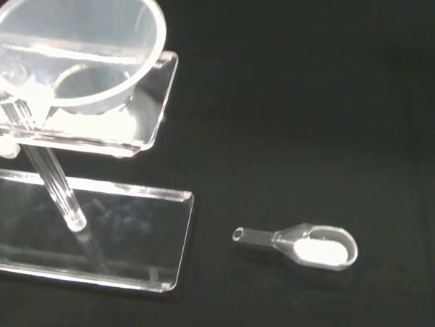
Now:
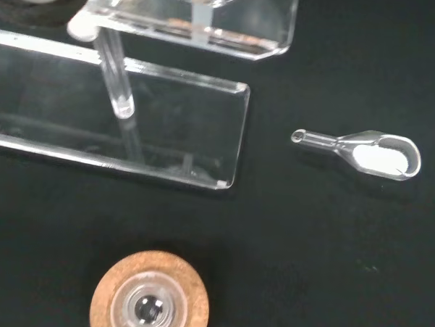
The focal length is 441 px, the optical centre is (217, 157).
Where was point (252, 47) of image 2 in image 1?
[123, 146]
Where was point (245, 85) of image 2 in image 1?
[189, 193]
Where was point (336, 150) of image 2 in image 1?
[274, 245]
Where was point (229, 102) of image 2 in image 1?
[176, 210]
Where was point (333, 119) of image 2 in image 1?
[273, 217]
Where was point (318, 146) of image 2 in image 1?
[257, 242]
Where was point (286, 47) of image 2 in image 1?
[151, 143]
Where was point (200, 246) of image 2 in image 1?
out of view
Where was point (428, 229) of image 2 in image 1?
[373, 317]
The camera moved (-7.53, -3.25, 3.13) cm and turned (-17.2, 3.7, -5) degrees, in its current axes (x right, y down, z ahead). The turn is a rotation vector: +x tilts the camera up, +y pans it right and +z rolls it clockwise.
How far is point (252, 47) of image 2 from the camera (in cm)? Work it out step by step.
Match in image 1: (123, 146)
Lens distortion: small
With the camera's turn undone = (123, 146) rotated by (17.2, -3.7, 5) degrees = (94, -3)
Disparity in x = 94 - 252 = -158 px
Pixels from centre = 94 - 217 = -123 px
Depth = (focal length * move right - pixels from centre * move ahead) / disparity = (441 * (-7.53) - (-123) * 3.13) / (-158) = (-3320.73 - (-384.99)) / (-158) = -2935.74 / (-158) = 18.6 cm
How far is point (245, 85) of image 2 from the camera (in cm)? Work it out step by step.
Match in image 1: (189, 193)
Lens distortion: small
With the camera's turn undone = (189, 193) rotated by (17.2, -3.7, 5) degrees = (162, 55)
Disparity in x = 162 - 245 = -83 px
Pixels from centre = 162 - 217 = -55 px
Depth = (focal length * move right - pixels from centre * move ahead) / disparity = (441 * (-7.53) - (-55) * 3.13) / (-83) = (-3320.73 - (-172.15)) / (-83) = -3148.58 / (-83) = 37.9 cm
